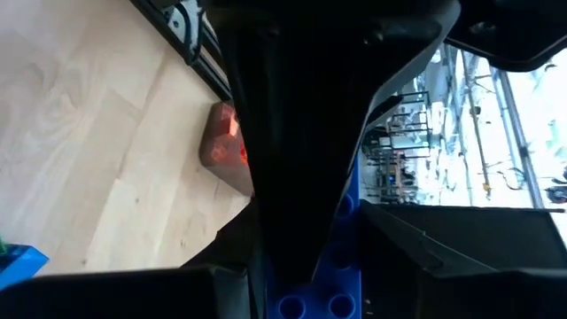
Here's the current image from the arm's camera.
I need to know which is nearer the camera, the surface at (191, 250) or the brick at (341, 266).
The brick at (341, 266).
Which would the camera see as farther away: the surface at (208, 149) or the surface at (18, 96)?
The farther one is the surface at (208, 149).
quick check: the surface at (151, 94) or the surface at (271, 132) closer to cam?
The closer one is the surface at (271, 132).
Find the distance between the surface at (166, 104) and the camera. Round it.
It's roughly 16 inches from the lens.
